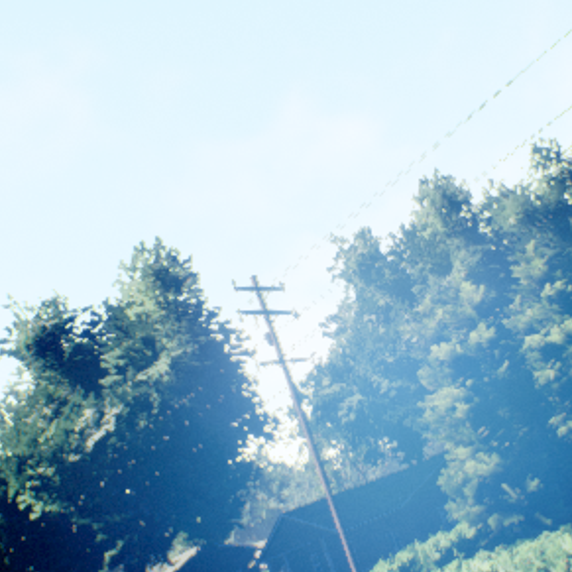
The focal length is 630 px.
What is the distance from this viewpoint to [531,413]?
1209 inches

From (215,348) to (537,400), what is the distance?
2233 cm

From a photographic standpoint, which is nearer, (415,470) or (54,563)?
(54,563)

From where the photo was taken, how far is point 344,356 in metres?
54.6

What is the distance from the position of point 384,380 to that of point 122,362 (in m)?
22.0

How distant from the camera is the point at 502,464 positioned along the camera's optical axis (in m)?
27.2

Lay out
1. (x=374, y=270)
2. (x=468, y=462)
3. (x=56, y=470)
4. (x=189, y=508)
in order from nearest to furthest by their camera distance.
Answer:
(x=468, y=462) < (x=56, y=470) < (x=189, y=508) < (x=374, y=270)

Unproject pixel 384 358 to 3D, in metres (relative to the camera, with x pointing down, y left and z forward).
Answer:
(5.87, -7.87, 48.05)

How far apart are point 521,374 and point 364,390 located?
20826 mm

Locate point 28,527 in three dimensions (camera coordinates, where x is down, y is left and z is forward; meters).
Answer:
(13.36, 13.69, 35.83)

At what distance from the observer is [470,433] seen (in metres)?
27.8

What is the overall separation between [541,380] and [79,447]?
2549 centimetres

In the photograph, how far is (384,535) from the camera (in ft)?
129

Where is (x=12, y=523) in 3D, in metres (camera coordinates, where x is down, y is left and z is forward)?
(12.77, 14.13, 34.94)

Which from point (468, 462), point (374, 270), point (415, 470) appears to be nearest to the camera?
point (468, 462)

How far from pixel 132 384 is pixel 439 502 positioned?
65.3ft

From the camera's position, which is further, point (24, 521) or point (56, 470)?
point (24, 521)

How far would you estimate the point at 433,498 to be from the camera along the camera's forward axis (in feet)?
125

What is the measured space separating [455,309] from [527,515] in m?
11.4

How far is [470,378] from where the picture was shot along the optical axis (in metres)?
29.8

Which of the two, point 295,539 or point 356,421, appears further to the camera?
point 356,421

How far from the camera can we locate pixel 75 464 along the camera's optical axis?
3146cm

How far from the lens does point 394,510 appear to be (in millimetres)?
35887
